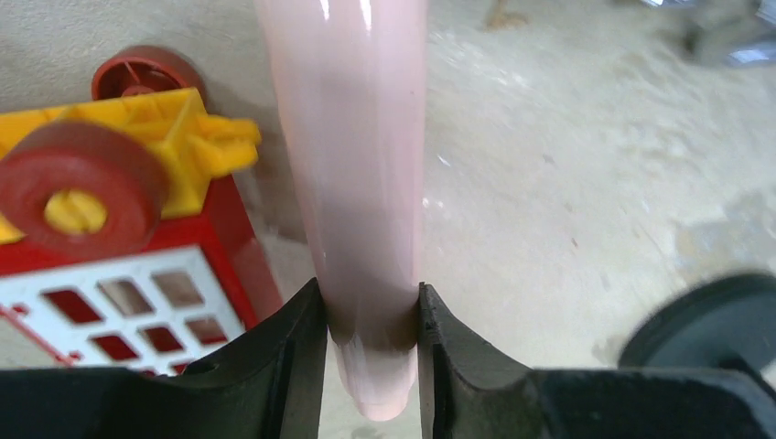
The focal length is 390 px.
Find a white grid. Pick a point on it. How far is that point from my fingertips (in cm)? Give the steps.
Where the fingertips would meet: pixel (372, 287), depth: about 14.8 cm
White grid: pixel (66, 334), depth: about 11.5 cm
Ahead = object depth - fingertip depth = 11.5 - 14.8 = -3.3 cm
Right of the fingertips: about -8.9 cm
Down from the fingertips: about 0.9 cm
Straight-line distance = sqrt(ahead^2 + right^2 + down^2) = sqrt((-3.3)^2 + (-8.9)^2 + 0.9^2) = 9.5 cm
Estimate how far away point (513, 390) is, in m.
0.040
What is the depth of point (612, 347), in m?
0.240
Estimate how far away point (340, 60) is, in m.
0.074
